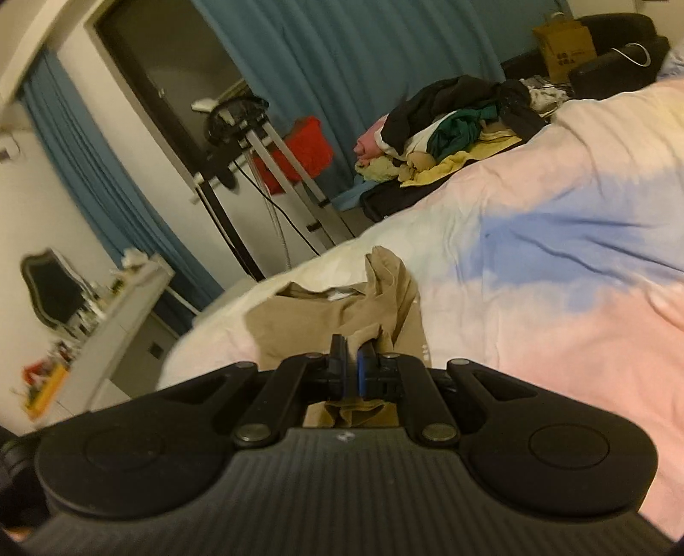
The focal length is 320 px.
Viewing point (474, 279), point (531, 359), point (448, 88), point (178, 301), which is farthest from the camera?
point (178, 301)

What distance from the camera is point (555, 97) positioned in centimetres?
88.9

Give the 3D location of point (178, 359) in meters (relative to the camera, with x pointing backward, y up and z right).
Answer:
(-0.591, -0.198, -0.361)

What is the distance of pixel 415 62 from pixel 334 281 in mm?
1219

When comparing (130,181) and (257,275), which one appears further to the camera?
(130,181)

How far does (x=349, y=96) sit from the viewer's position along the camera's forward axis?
51.22 inches

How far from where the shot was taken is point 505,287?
0.313 meters

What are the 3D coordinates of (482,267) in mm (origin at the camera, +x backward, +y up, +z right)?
(-357, 0, 161)

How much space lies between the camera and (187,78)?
1396 mm

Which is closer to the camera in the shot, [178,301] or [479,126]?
[479,126]

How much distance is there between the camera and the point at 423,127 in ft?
3.334

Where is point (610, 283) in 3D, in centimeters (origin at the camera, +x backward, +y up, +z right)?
(-23.1, -1.6, 25.5)

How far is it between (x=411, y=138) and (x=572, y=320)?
0.958 metres

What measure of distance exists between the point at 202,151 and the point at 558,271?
1817 millimetres

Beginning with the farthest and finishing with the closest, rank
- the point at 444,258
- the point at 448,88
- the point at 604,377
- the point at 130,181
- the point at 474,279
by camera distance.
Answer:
the point at 130,181
the point at 448,88
the point at 444,258
the point at 474,279
the point at 604,377

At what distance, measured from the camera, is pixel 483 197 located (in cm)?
44.5

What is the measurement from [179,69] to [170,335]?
64.35 inches

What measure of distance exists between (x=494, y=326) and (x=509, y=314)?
2.0 centimetres

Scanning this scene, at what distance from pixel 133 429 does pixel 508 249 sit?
38.8cm

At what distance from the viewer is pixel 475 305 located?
1.066 feet

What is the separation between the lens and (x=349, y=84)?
1.279 metres

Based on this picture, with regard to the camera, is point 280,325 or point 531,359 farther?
point 280,325

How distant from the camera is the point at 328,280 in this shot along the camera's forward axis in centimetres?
54.0
